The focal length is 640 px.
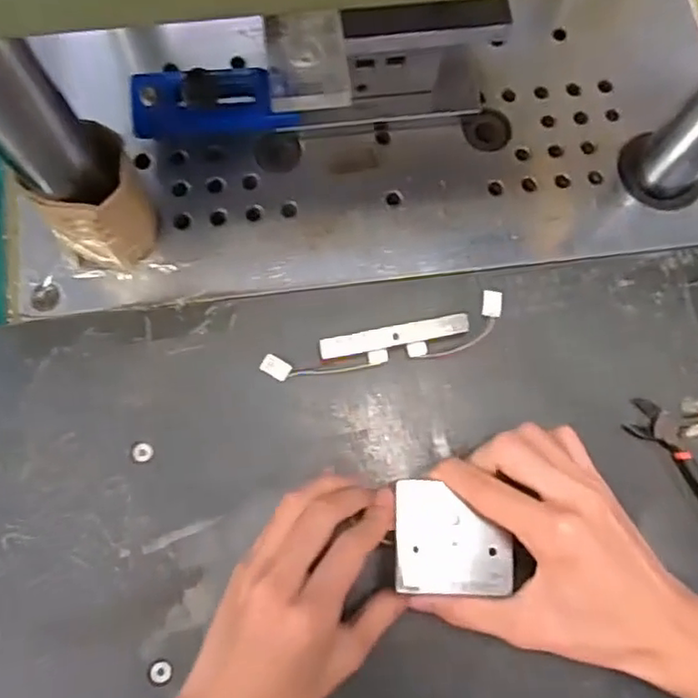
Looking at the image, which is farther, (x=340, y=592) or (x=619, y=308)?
(x=619, y=308)

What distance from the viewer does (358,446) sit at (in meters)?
0.419

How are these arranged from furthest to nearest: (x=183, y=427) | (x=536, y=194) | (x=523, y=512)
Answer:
(x=536, y=194), (x=183, y=427), (x=523, y=512)

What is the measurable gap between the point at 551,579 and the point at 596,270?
225 mm

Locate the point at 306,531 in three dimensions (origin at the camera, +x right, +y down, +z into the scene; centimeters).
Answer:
(-2.3, 9.7, 34.2)

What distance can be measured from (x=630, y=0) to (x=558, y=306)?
25.5 centimetres

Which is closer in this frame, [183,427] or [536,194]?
[183,427]

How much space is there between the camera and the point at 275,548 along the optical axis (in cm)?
33.6

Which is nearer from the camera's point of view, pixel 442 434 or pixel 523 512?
pixel 523 512

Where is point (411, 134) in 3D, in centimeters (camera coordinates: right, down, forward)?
(4.6, -15.8, 47.1)

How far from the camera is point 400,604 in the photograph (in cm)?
37.2

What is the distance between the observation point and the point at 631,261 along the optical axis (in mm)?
452

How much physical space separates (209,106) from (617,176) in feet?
0.977

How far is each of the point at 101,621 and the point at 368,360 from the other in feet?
0.750

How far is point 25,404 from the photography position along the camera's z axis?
417 mm

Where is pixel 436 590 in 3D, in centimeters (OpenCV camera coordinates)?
(4.8, 13.3, 35.2)

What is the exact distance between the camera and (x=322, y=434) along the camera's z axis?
1.375 ft

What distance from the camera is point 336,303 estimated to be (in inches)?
16.93

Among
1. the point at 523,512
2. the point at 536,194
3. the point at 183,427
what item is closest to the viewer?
the point at 523,512

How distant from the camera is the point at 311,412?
42.0 cm

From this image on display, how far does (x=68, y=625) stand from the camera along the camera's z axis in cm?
38.6

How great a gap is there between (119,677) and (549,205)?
1.373ft

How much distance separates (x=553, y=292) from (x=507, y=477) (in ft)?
0.515
